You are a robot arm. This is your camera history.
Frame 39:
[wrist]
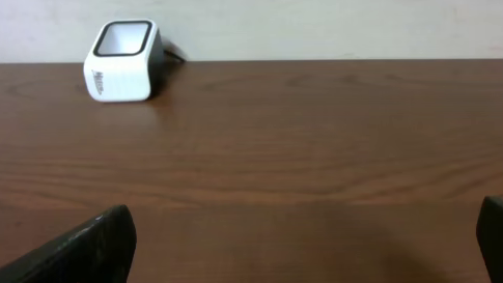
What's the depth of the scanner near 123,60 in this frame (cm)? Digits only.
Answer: 45.8
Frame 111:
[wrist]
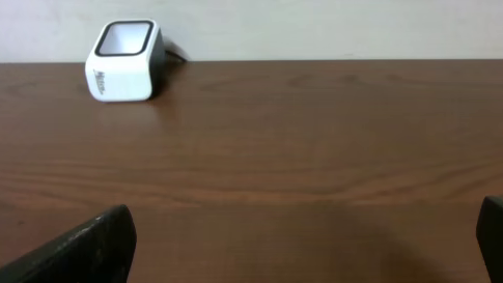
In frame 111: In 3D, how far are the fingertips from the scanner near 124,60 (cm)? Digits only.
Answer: 44.7
